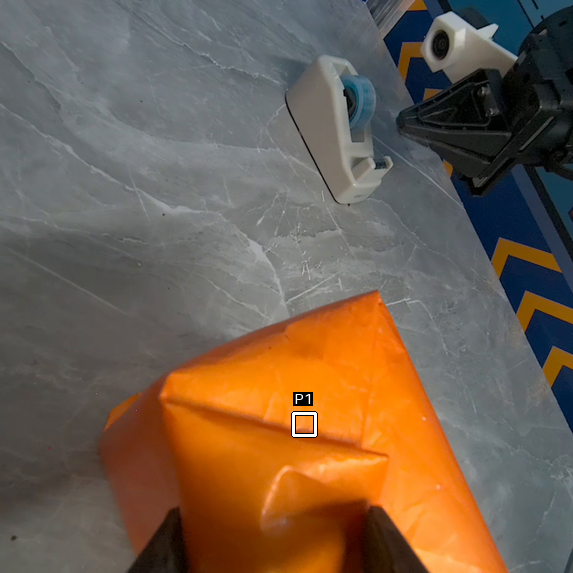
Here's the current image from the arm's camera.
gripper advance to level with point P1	0.4 inches.
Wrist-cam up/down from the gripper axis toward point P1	Up.
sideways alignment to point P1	Right: 0.3 inches.
